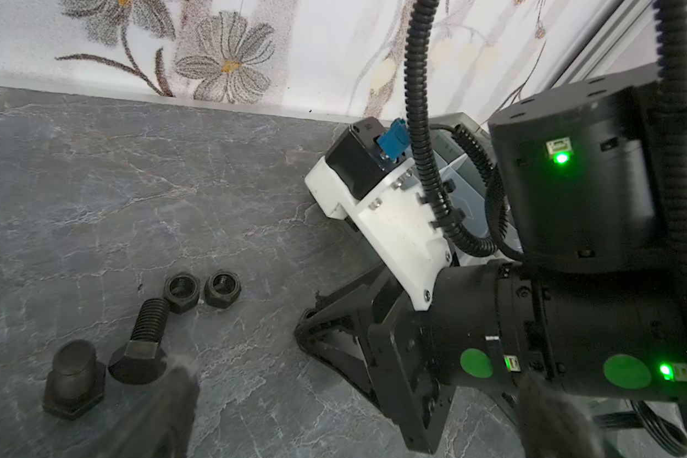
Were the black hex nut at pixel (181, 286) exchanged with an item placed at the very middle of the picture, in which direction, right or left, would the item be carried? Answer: left
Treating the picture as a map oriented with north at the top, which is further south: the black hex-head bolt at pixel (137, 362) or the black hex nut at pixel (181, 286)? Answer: the black hex-head bolt
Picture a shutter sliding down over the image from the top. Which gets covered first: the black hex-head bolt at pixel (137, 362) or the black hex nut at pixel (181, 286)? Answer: the black hex nut
